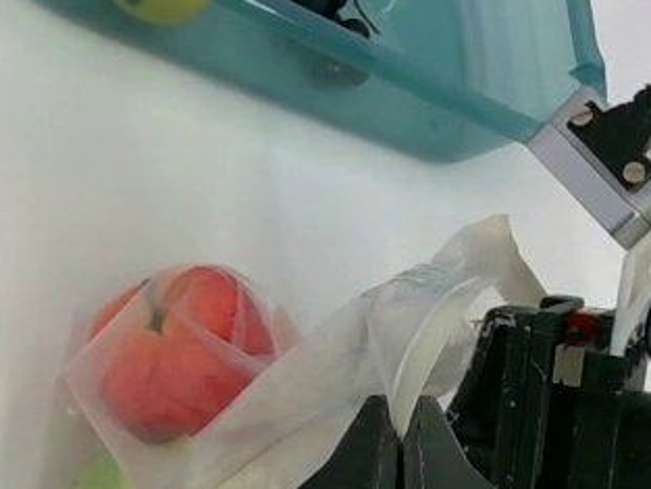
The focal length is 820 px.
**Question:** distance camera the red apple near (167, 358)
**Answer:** 11.2in

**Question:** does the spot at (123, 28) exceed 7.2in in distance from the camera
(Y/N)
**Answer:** Y

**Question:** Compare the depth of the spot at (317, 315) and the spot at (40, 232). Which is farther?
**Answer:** the spot at (317, 315)

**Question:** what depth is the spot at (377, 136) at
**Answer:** 18.0in

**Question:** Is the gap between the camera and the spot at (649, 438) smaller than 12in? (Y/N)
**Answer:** Y

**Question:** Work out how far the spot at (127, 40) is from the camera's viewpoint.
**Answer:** 15.3in

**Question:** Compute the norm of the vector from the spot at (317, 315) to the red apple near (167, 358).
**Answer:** 4.8in

